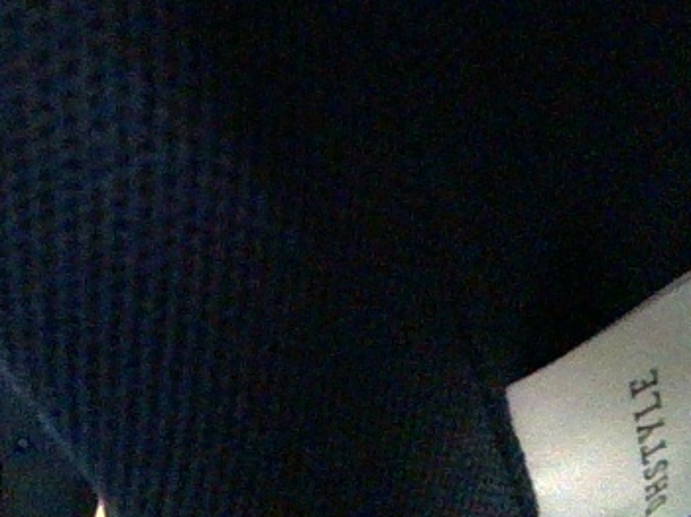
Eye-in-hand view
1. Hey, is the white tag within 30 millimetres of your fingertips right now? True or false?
False
